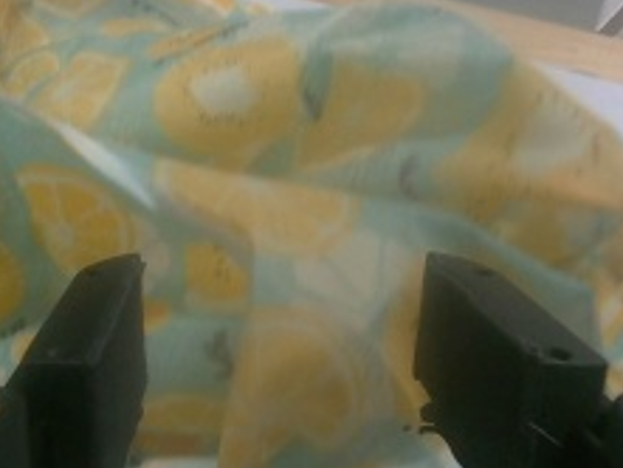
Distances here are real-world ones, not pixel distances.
Straight-line distance, the spot at pixel (83, 429) to the spot at pixel (469, 336): 5.2 cm.
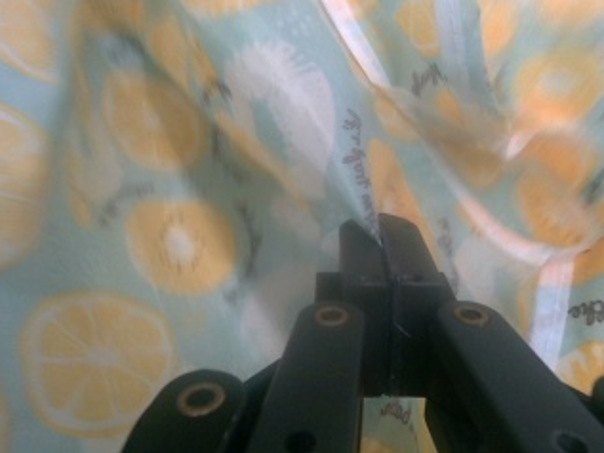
Straight-line distance, the spot at pixel (511, 341) to the spot at pixel (216, 347): 12.8 cm.
